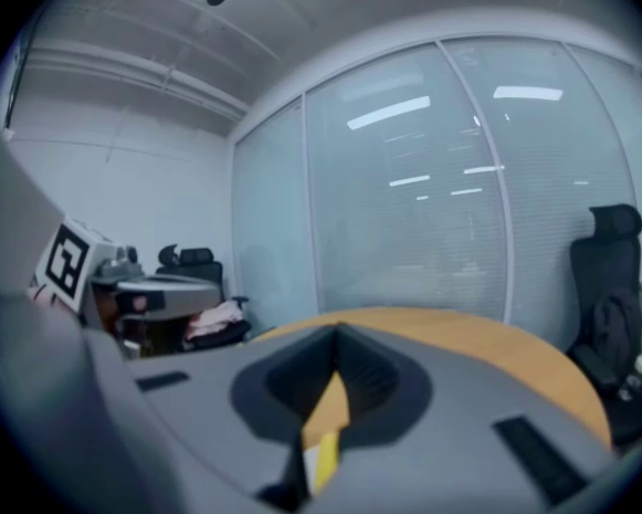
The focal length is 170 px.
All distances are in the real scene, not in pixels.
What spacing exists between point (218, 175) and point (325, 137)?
148.8 centimetres

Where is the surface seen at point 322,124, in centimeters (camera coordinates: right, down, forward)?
(-0.7, -94.4, 98.2)

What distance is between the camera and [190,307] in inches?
5.52

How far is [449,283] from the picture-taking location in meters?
0.67

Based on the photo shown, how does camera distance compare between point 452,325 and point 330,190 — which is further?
point 330,190

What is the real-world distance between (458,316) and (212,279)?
2.01 metres

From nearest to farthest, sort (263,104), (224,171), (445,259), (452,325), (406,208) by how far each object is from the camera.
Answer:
1. (452,325)
2. (445,259)
3. (406,208)
4. (263,104)
5. (224,171)

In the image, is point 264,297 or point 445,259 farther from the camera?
point 264,297

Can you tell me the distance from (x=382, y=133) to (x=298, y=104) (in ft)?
2.83

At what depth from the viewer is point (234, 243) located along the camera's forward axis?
1754 mm

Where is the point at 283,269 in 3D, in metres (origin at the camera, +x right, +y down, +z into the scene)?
(-0.300, 0.098, 1.318)

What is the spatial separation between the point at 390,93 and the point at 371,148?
409 mm

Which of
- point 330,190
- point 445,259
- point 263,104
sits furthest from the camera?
point 263,104

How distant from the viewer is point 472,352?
1.106ft

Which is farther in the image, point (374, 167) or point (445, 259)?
point (374, 167)

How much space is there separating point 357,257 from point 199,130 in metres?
2.34

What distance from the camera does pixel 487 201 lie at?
524 mm

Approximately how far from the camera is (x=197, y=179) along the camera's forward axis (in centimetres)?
154.3

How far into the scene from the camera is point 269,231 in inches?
54.33

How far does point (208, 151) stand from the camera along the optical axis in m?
1.60

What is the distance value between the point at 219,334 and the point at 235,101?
2396 millimetres

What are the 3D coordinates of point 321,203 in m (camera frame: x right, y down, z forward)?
(-0.003, -0.345, 1.048)

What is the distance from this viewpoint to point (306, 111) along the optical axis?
1046mm
